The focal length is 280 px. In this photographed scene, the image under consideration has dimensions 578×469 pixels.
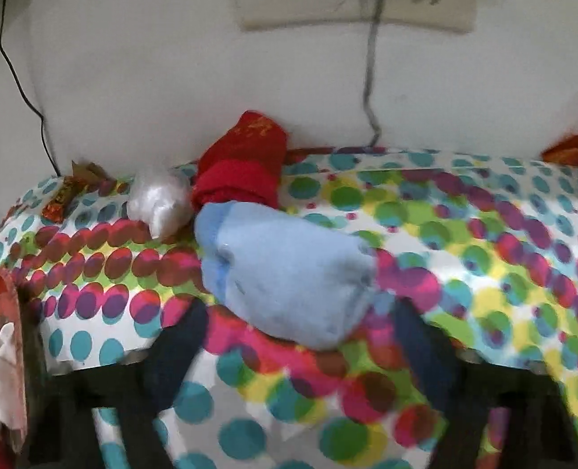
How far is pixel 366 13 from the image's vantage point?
0.146m

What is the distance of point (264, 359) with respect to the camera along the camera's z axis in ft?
0.443

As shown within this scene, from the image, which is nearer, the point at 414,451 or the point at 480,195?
the point at 414,451

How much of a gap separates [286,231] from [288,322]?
4.1 centimetres

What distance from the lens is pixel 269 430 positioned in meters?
0.111

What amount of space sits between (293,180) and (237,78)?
0.328 feet

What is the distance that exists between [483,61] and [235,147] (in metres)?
0.223

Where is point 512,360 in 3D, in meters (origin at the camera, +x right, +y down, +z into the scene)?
(0.125, 0.073, 0.104)

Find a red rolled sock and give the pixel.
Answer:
[243, 173]

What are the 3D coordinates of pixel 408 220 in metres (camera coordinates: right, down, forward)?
(0.081, -0.009, 0.176)

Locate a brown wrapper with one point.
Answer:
(61, 196)

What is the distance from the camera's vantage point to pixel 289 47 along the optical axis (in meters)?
0.177

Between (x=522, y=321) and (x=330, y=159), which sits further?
(x=330, y=159)

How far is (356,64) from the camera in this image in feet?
0.602

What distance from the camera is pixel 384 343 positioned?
13.1cm

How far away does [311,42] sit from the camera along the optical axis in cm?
17.2

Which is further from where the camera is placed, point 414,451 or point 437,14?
point 437,14

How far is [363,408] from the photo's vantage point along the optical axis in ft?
0.366

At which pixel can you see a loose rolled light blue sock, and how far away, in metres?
[288, 272], 0.117 metres

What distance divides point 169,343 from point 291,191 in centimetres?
14.8
